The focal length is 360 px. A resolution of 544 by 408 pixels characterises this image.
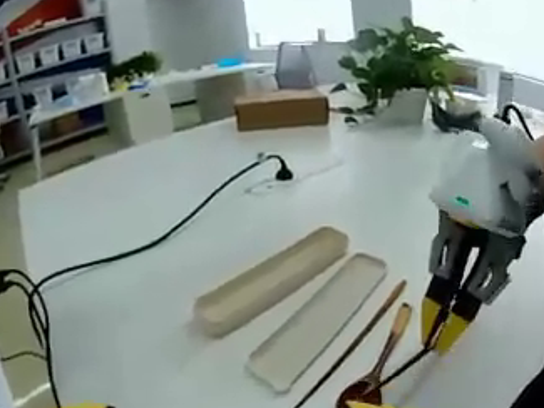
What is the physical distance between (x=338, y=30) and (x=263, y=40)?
1.12 metres

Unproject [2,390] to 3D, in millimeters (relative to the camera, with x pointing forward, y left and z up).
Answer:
(185, 204, -136)

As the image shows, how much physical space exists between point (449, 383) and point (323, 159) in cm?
57.7

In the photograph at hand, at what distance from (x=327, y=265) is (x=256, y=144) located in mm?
535

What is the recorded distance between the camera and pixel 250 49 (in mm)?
4122

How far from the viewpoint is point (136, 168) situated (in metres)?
0.90

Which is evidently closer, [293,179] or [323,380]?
[323,380]

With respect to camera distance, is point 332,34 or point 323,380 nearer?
point 323,380

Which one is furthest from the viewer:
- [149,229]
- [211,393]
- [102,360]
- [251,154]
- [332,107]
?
[332,107]

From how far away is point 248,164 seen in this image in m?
0.81

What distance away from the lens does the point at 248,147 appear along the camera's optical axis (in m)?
0.91

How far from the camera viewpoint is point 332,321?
14.81 inches

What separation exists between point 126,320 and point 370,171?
54.0 centimetres

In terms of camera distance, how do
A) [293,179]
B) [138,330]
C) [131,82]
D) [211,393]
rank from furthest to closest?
[131,82] → [293,179] → [138,330] → [211,393]

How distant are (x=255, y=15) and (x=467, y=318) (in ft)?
14.21

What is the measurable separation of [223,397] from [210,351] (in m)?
0.06

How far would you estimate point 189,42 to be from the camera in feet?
16.10

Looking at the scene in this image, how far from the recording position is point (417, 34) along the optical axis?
102.6 cm

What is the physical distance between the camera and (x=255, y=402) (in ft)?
0.97

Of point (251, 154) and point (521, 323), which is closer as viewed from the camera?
point (521, 323)

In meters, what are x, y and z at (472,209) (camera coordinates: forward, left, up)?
(0.207, -0.131, 0.000)

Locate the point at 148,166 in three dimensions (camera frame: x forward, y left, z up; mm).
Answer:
(894, 322, 104)

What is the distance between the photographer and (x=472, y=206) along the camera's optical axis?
0.21 m
